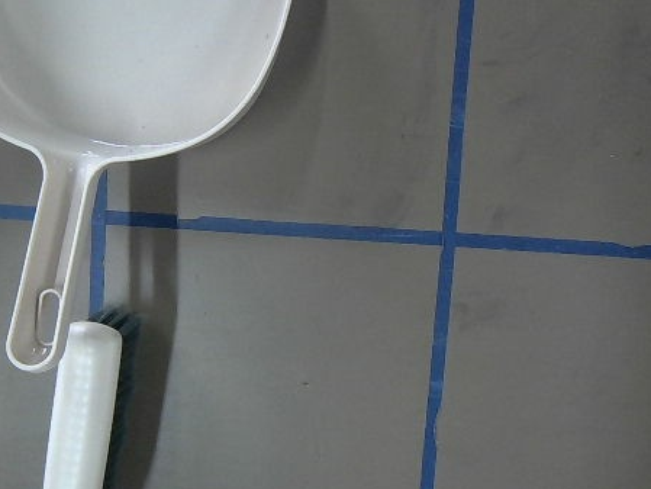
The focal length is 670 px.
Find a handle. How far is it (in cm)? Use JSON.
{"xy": [35, 343], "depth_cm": 41.5}
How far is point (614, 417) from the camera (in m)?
0.47
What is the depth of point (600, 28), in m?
0.45
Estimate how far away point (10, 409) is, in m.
0.49
